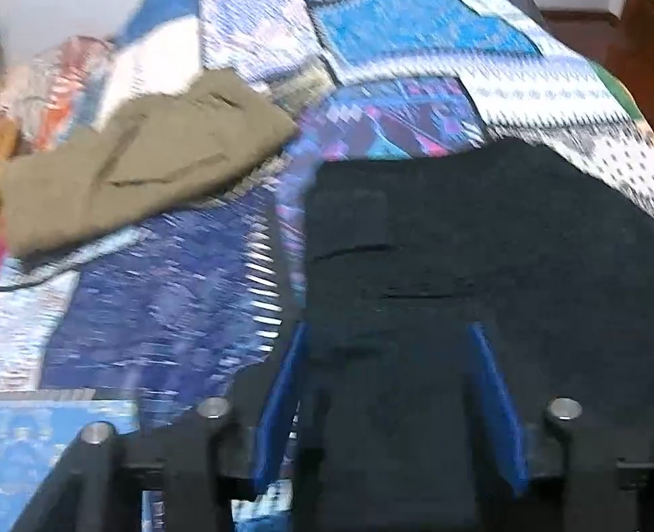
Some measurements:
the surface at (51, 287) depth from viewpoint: 325 mm
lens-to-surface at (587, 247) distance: 189 mm
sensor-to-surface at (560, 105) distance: 379 mm
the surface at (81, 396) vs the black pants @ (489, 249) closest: The black pants @ (489, 249)
